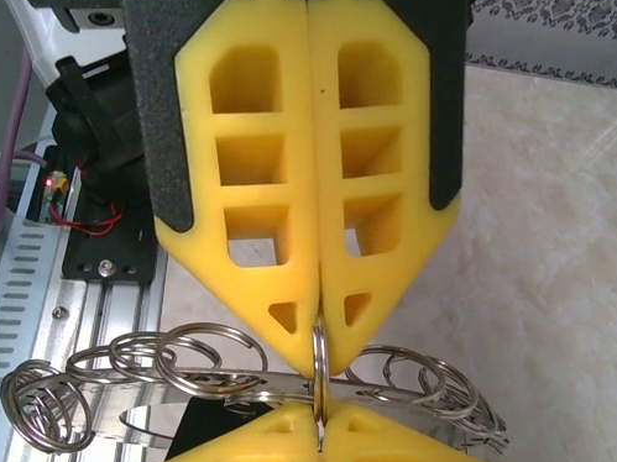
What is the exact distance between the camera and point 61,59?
1.037ft

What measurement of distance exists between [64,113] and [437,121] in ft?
1.054

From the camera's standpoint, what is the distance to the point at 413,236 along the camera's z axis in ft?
0.279

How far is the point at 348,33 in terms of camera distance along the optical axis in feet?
0.252

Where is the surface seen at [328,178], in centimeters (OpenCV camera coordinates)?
(0.3, -0.9, 8.0)

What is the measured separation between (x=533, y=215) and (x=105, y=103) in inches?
17.63

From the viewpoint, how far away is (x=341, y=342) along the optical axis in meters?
0.086

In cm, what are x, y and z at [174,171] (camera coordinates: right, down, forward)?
(-2.1, -0.9, 7.6)

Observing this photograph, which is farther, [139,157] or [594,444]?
[594,444]

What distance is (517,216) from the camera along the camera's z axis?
535mm

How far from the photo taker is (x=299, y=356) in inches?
3.31

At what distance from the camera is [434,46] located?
0.079 meters

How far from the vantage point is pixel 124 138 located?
13.31 inches

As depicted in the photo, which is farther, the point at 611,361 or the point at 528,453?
the point at 611,361

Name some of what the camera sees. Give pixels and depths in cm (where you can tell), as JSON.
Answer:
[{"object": "slotted rail", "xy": [11, 313], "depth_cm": 37.4}, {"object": "desk", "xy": [591, 251], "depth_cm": 53.2}, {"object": "keyring", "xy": [220, 367]}]

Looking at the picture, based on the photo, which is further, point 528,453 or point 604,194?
point 604,194

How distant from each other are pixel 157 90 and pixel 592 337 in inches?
20.46

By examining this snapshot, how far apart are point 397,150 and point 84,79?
30.1 cm
